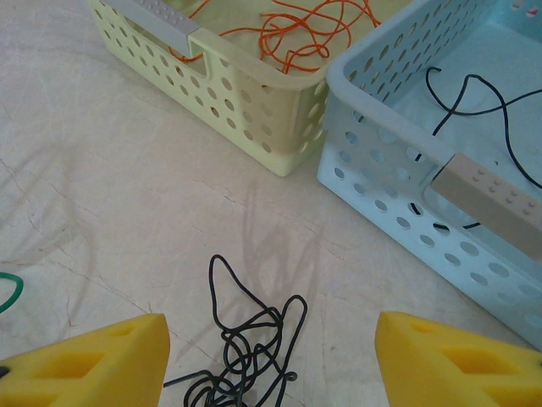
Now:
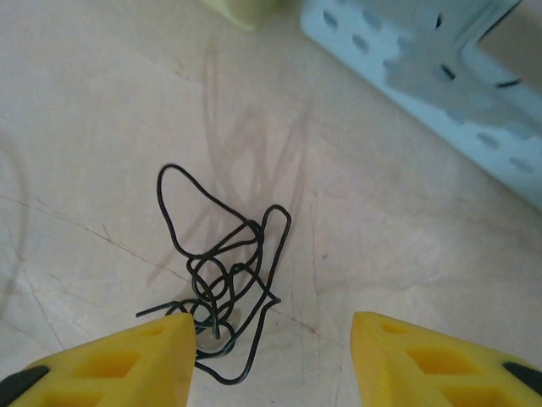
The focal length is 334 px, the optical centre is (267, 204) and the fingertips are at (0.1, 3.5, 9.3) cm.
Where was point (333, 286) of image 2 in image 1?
[339, 376]
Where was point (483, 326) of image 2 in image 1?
out of view
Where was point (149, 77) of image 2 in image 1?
[206, 198]
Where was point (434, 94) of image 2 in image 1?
[411, 225]
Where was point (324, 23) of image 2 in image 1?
[334, 176]
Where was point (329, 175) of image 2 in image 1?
[335, 280]
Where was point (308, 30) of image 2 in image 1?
[322, 179]
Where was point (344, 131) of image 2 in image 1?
[347, 249]
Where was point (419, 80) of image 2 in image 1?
[400, 215]
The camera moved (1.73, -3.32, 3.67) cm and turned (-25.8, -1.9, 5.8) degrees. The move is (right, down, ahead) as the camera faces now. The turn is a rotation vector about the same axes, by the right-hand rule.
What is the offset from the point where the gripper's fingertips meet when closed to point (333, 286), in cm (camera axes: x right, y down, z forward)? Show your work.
Same point in image 1: (339, 376)
Lens distortion: small
With the camera's turn undone = (339, 376) rotated by (25.8, 1.9, -5.8) degrees = (351, 206)
Shift in y = 206 - 286 = -80 px
Pixels from centre = 206 - 204 = 2 px
Depth = (focal length * move down - pixels from centre * move ahead) / shift = (334 * (-3.32) - 2 * 3.67) / (-80) = (-1108.88 - 7.34) / (-80) = -1116.22 / (-80) = 14.0 cm
Right of the camera = (x - centre x) * depth / focal length = (333 - 267) * 14.0 / 334 = 2.8 cm
Down from the camera = (y - centre y) * depth / focal length = (286 - 204) * 14.0 / 334 = 3.4 cm
Offset = (right, down, depth) - fingertips = (2.8, 3.4, 14.0) - (0.1, 3.5, 9.3) = (2.7, -0.1, 4.7) cm
Between the fingers? no
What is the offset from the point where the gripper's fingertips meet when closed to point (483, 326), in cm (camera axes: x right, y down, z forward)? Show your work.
Same point in image 1: out of view, so can't triangulate
Depth by eye ≈ 13.9 cm
Right of the camera = (x - centre x) * depth / focal length = (483 - 267) * 13.9 / 334 = 9.0 cm
Down from the camera = (y - centre y) * depth / focal length = (326 - 204) * 13.9 / 334 = 5.1 cm
Offset = (right, down, depth) - fingertips = (9.0, 5.1, 13.9) - (0.1, 3.5, 9.3) = (8.9, 1.6, 4.6) cm
Between the fingers? no
